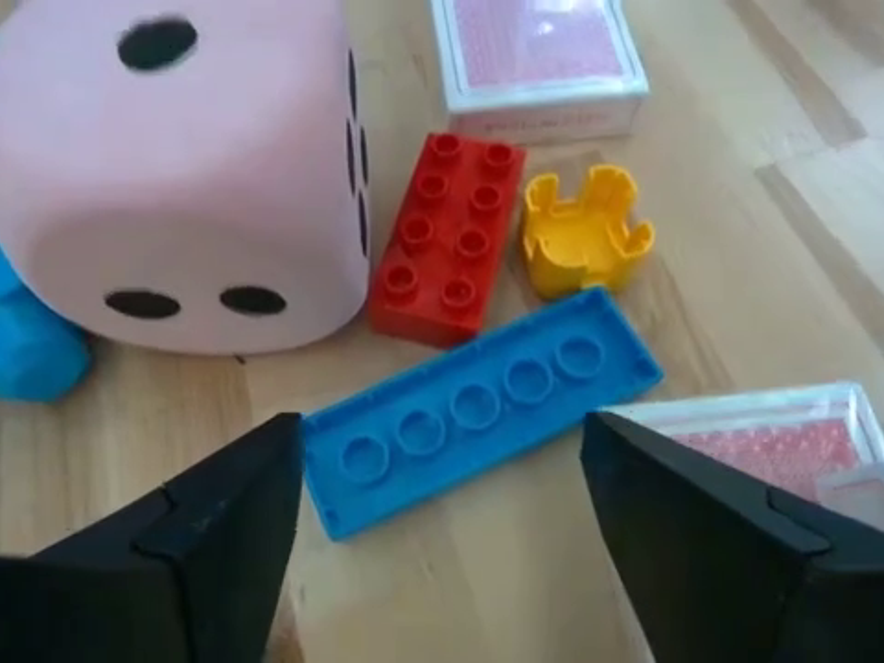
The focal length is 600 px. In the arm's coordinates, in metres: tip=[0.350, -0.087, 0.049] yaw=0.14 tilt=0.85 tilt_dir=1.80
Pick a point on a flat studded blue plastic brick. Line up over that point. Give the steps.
Flat studded blue plastic brick: pixel (481, 409)
Where the gripper would land: (457, 509)
Offset right in the picture ≈ 0.007 m
Offset up in the picture ≈ 0.023 m
Picture right, in the arm's axes = (cos(yaw), sin(yaw)) = (cos(0.14), sin(0.14)) = (0.990, 0.140)
Picture up, in the arm's axes = (-sin(yaw), cos(yaw)) = (-0.140, 0.990)
Move = offset right × picture right + offset up × picture up = 0.007 × (0.990, 0.140) + 0.023 × (-0.140, 0.990) = (0.004, 0.024) m
New position = tip + move = (0.350, -0.087) + (0.004, 0.024) = (0.354, -0.063) m
Length of the move = √(0.004² + 0.024²) = 0.024 m
Lined up to begin with (within 0.02 m)? 0.024 ≥ 0.02, so no
